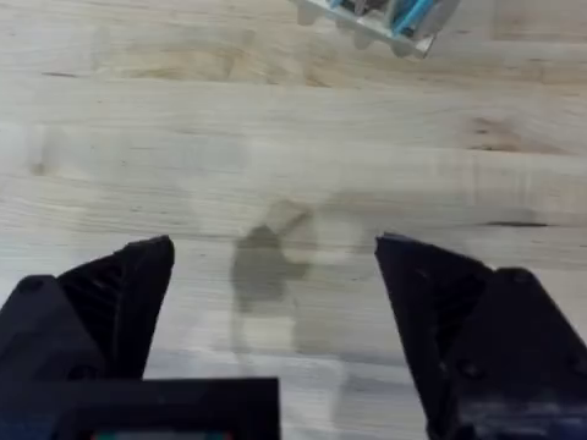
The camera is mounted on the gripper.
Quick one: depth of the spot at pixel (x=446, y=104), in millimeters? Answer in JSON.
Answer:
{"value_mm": 371}
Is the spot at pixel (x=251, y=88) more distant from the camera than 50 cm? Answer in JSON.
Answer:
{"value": false}
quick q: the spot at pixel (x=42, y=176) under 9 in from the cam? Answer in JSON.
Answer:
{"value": false}
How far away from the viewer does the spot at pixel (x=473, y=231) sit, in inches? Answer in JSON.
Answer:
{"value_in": 14.5}
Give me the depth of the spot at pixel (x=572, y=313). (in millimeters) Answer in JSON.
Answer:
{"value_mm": 366}
